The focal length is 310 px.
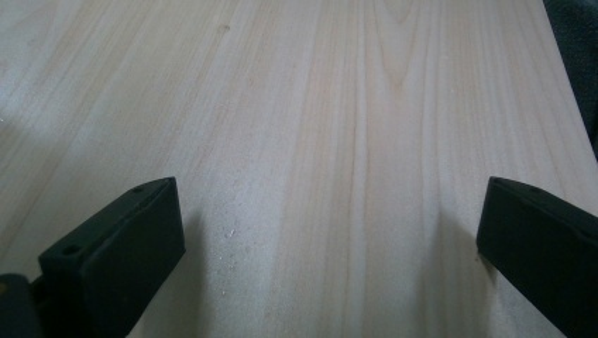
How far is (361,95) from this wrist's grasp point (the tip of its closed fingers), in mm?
42

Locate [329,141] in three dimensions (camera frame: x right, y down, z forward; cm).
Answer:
(1.1, -1.0, 11.4)

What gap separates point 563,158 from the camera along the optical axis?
0.364 ft

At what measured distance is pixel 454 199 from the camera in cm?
10.4

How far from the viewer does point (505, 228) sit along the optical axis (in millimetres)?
73

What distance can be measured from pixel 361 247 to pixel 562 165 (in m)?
0.081

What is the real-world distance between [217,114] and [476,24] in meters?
0.127

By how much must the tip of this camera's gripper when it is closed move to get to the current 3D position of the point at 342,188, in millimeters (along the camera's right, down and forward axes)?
(5, -1, -8)

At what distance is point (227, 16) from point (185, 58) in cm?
3.2

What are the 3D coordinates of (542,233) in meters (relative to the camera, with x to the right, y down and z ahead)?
(0.051, 0.013, 0.063)

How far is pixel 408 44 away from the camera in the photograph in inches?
5.41

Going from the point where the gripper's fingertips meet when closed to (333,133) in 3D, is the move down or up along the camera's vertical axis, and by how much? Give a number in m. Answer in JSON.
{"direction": "up", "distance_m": 0.021}

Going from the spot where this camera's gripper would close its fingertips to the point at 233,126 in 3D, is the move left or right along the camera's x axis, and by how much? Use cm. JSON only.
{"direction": "left", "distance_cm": 3.5}

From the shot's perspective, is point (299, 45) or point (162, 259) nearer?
point (162, 259)

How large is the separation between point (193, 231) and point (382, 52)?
0.107 m

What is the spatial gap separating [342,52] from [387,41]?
22 millimetres

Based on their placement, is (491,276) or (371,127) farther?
(371,127)

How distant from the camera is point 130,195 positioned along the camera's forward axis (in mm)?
73

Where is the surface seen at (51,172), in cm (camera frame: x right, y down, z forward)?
(-8.8, 0.1, 10.8)

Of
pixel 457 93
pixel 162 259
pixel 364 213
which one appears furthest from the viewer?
pixel 457 93

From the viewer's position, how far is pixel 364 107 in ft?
0.399

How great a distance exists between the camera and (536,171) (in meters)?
0.109

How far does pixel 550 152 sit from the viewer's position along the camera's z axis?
112 millimetres

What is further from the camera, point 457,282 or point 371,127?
point 371,127

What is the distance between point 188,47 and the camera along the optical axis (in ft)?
0.448

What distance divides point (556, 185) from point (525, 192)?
0.173ft

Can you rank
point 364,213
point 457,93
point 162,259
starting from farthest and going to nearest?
point 457,93, point 364,213, point 162,259
